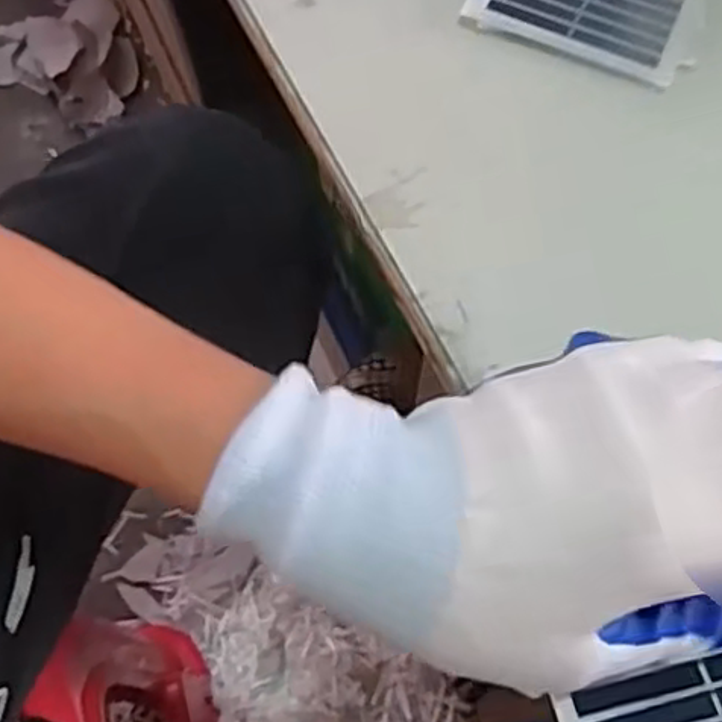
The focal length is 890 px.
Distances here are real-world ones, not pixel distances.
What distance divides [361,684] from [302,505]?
751mm

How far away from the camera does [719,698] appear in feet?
0.866

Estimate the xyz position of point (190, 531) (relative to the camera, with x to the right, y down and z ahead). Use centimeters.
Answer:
(-19.9, 19.2, 106.2)

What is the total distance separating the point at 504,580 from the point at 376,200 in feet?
0.553

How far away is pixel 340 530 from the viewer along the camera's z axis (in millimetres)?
226

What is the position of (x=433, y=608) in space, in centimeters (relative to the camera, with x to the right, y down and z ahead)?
(1.7, 5.8, 22.5)

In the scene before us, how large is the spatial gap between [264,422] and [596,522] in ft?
0.285

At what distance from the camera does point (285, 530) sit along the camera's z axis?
0.228 m

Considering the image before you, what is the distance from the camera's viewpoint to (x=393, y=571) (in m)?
0.225

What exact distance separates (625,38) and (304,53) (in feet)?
0.462

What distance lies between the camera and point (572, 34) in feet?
1.240

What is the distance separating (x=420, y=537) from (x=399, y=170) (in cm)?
17.3

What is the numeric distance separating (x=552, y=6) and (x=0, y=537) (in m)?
0.346

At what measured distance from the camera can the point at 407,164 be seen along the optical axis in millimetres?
351

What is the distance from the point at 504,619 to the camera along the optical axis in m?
0.227

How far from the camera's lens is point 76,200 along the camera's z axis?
363mm

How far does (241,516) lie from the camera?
0.231 metres

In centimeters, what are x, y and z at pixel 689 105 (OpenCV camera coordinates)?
(13.7, -10.8, 36.5)
